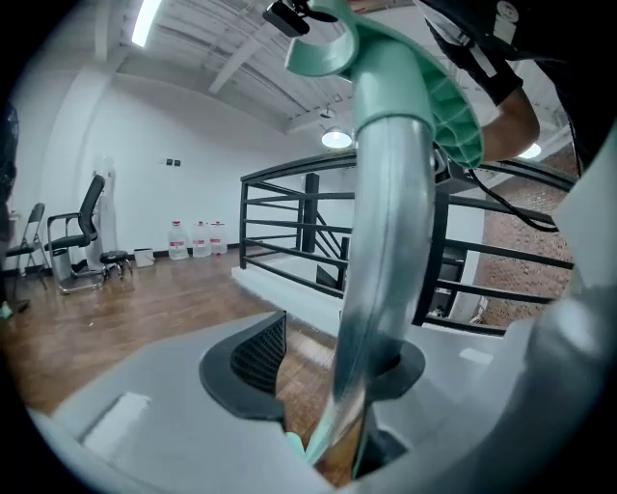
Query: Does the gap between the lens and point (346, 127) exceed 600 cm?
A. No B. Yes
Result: A
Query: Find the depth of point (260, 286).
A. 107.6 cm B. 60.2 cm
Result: A
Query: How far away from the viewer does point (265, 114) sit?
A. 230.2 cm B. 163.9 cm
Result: A
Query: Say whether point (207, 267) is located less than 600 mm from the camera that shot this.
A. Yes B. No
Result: B
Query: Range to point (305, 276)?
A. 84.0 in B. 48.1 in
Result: A
